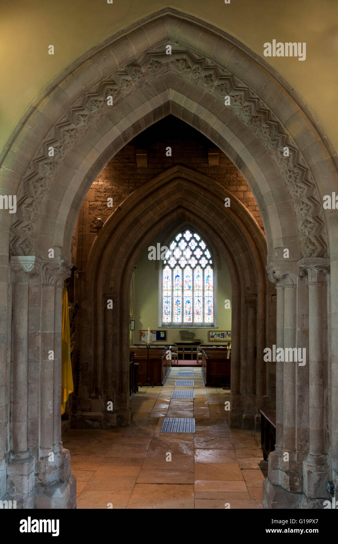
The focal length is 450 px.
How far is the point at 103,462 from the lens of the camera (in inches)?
237

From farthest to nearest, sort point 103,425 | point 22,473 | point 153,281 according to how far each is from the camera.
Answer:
point 153,281
point 103,425
point 22,473

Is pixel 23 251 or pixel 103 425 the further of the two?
pixel 103 425

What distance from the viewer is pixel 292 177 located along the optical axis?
4.19m

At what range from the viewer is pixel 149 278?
1709 centimetres

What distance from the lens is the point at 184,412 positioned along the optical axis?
9.10m

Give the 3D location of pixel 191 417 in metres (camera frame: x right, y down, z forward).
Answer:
(0.43, 2.79, 8.72)

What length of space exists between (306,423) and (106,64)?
367cm

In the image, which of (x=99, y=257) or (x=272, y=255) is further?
(x=99, y=257)

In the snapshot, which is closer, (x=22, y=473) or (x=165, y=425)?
(x=22, y=473)

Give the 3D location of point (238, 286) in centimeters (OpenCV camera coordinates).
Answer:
(134, 28, 877)

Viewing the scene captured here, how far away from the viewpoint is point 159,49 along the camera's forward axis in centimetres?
425

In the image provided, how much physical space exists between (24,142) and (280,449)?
3563mm

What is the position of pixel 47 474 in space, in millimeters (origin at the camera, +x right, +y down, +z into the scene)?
(-1076, 1801, 4035)

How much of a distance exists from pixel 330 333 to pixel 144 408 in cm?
640

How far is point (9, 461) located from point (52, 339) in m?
1.08

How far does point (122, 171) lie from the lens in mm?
8250

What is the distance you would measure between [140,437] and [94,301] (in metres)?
2.42

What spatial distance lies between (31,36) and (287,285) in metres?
3.22

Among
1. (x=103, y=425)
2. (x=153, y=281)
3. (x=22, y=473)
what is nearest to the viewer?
(x=22, y=473)

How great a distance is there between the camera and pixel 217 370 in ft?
39.7

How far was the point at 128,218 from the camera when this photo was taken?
8.23 meters

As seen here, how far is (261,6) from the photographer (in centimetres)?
401
